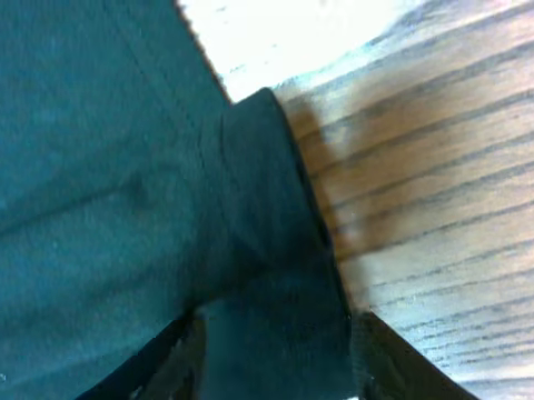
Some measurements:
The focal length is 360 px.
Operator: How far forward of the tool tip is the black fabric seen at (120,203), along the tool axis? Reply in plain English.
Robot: The approach-axis offset between the TCP and the black fabric seen at (120,203) is 0.04 metres.
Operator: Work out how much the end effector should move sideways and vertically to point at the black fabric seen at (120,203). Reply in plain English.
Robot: You point straight at the black fabric seen at (120,203) after moving 0.05 metres to the left and 0.02 metres up.
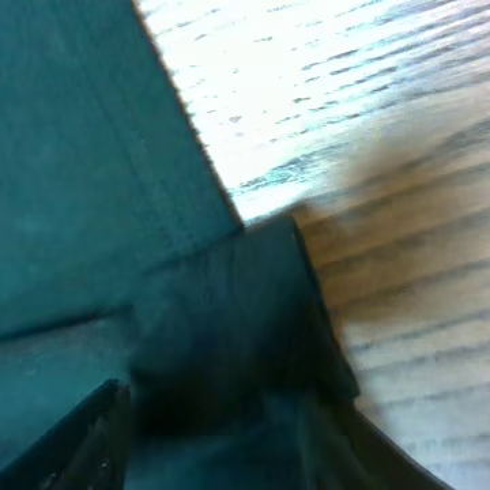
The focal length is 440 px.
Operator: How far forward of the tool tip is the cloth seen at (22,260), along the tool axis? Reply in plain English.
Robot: The approach-axis offset between the TCP and the cloth seen at (22,260) is 0.05 metres.
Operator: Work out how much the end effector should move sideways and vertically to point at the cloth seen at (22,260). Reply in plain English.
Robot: You point straight at the cloth seen at (22,260) after moving 0.06 metres to the left and 0.01 metres up.
